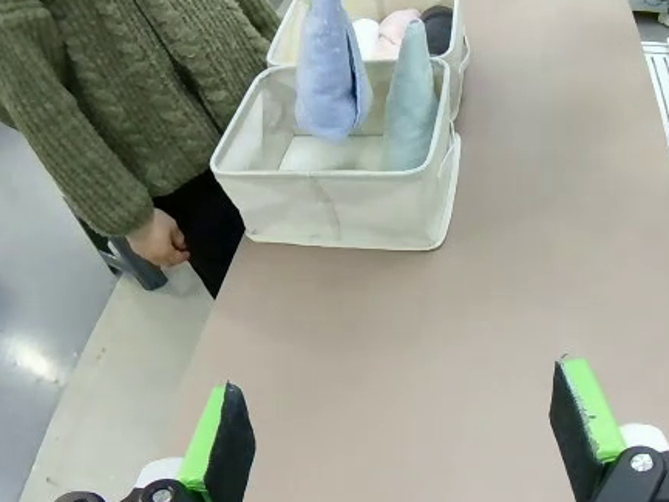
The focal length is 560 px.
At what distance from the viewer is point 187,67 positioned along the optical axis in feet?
2.495

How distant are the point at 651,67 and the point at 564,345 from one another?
0.793 meters

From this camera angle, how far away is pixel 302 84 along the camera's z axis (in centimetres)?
56.9

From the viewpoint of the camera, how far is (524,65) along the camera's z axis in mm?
866

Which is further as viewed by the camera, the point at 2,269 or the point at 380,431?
the point at 2,269

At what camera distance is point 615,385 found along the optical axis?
535 mm

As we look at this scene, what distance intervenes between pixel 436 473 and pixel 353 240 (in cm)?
31.2

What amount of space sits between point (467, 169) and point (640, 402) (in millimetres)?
394

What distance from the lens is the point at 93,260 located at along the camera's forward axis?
216.2 cm

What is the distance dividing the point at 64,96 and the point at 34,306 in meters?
1.766

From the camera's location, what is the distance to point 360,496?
1.763 ft

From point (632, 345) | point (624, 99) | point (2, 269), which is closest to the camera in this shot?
point (632, 345)

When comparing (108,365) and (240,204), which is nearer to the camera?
(240,204)

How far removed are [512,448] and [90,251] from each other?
2065mm

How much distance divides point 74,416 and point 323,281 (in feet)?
4.712

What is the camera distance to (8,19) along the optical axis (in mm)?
534

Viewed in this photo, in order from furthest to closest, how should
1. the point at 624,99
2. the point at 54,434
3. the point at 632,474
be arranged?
the point at 54,434 > the point at 624,99 > the point at 632,474

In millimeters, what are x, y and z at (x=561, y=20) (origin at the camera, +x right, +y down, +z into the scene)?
(423, -425, 924)

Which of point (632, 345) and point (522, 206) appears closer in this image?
point (632, 345)

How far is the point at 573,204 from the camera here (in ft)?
2.238

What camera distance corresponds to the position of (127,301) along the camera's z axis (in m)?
1.977

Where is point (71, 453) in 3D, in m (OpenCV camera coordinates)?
(-0.864, 0.675, 1.634)

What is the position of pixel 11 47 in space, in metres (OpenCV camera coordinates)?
(-0.381, -0.235, 0.553)
